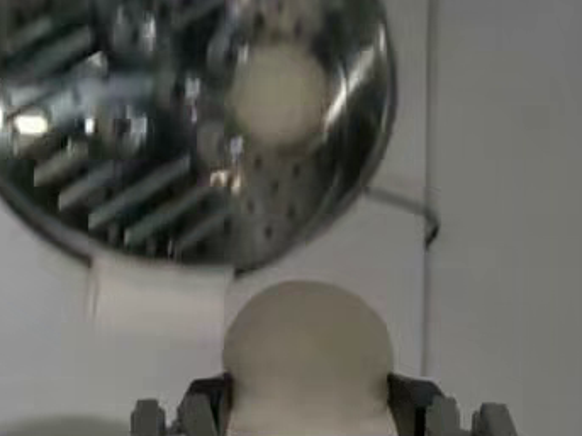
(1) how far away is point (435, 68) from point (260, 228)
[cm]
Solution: ~41.1 cm
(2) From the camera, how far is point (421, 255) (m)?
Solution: Close to 0.633 m.
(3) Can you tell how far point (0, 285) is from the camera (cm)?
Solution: I'd estimate 48.8 cm.
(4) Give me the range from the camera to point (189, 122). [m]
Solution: Around 0.426 m.
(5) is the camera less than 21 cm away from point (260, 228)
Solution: No
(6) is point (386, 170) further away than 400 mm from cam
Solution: Yes
